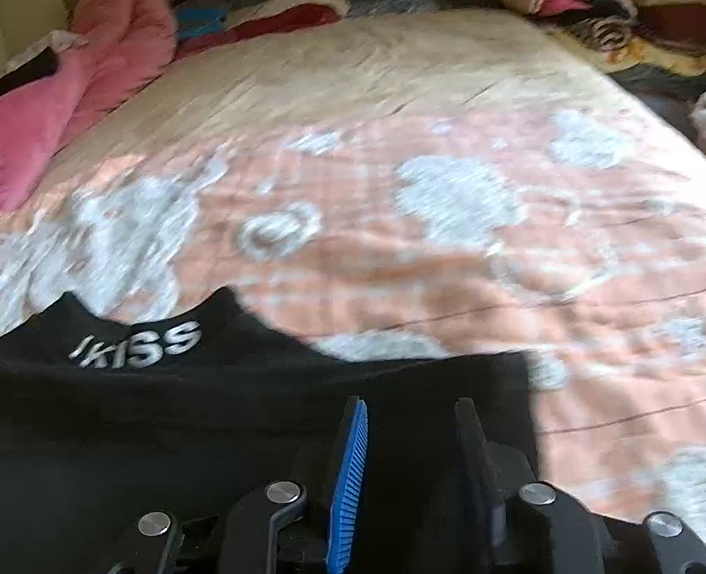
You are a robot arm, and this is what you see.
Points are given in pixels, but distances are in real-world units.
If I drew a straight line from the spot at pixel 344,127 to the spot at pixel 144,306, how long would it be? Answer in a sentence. The Euclidean distance from the spot at pixel 344,127 to the spot at pixel 144,306 measures 305 millimeters.
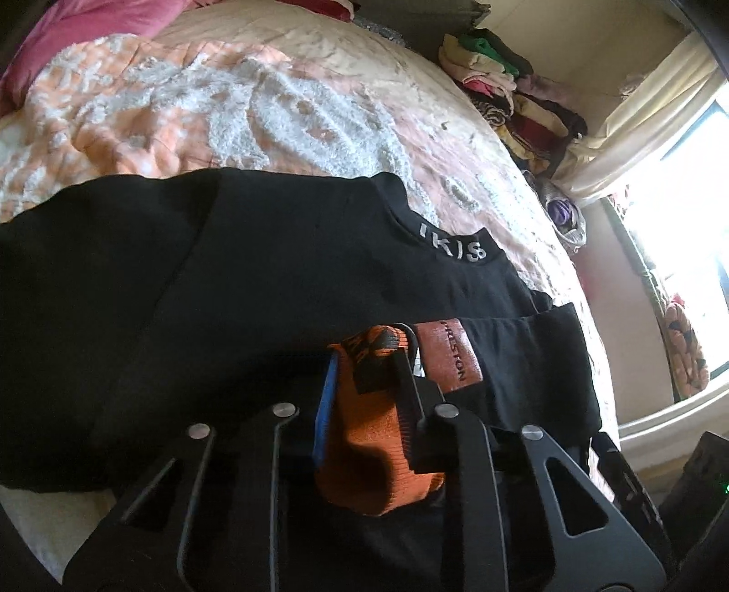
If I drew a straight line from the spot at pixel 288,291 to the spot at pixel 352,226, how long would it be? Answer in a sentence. The Euclidean distance from the spot at pixel 288,291 to the spot at pixel 352,226 measures 62 millimeters.
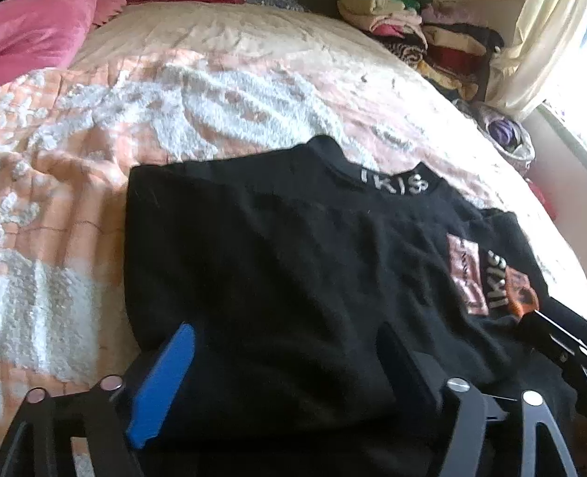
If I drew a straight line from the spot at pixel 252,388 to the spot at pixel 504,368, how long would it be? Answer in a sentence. The Euclidean distance from the spot at pixel 252,388 to the spot at pixel 504,368 measures 172 millimeters.
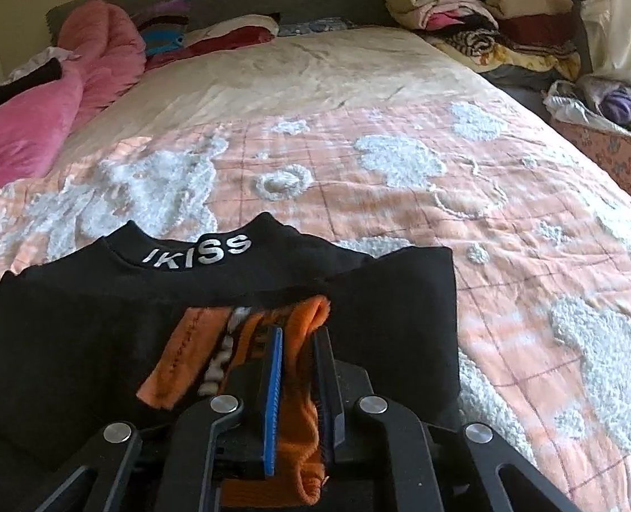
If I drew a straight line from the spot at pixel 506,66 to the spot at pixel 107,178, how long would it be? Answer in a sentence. The Euclidean distance from the spot at pixel 506,66 to the spot at pixel 107,178 measures 1452 millimeters.
